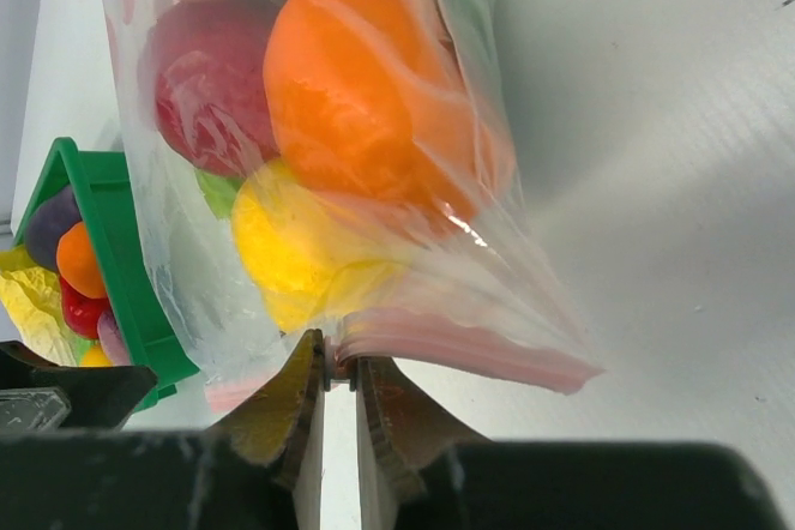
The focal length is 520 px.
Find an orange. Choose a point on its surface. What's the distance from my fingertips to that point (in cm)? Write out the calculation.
Where the fingertips would meet: pixel (333, 330), depth ≈ 14.9 cm
Orange: pixel (74, 252), depth ≈ 45.1 cm
Forward = object depth - fingertip depth = 45.1 - 14.9 = 30.2 cm
Right of the fingertips ≈ -22.8 cm
Down from the fingertips ≈ -3.2 cm
Straight-line distance = sqrt(forward^2 + right^2 + down^2) = sqrt(30.2^2 + (-22.8)^2 + (-3.2)^2) = 38.0 cm
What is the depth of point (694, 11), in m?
0.17
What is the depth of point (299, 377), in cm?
10.2
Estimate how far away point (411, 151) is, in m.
0.14
